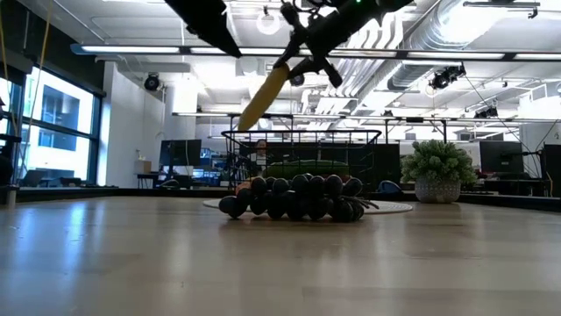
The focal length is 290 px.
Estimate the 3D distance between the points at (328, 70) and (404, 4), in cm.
17.5
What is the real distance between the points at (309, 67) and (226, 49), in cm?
16.4
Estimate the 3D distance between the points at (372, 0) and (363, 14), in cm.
2.6
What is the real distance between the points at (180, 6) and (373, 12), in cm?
32.5
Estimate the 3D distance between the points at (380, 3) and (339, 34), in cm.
9.1
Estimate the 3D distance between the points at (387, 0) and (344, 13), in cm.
7.7
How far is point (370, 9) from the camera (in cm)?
49.7
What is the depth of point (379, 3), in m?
0.52
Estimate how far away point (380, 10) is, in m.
0.49
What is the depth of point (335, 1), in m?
0.55
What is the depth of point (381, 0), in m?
0.51
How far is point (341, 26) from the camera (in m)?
0.52
